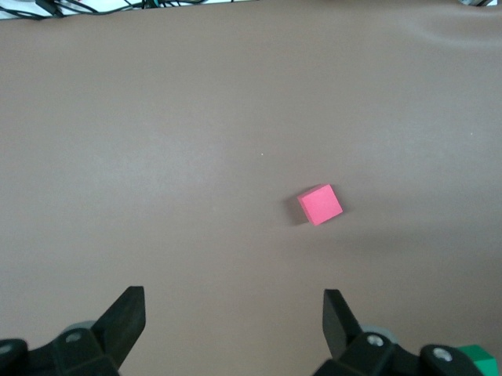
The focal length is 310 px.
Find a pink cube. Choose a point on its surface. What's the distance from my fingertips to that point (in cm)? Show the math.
Where the fingertips would meet: at (234, 306), depth ≈ 16.4 cm
Pink cube: at (319, 203), depth ≈ 57.1 cm
Ahead = object depth - fingertip depth = 57.1 - 16.4 = 40.7 cm
Right of the fingertips ≈ 13.4 cm
Down from the fingertips ≈ -4.0 cm
Total distance = √(ahead² + right² + down²) = √(40.7² + 13.4² + (-4.0)²) = 43.0 cm
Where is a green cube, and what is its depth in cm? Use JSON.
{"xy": [485, 362], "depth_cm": 58.4}
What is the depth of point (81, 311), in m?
0.642
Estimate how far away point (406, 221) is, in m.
0.629
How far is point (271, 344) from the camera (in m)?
0.641
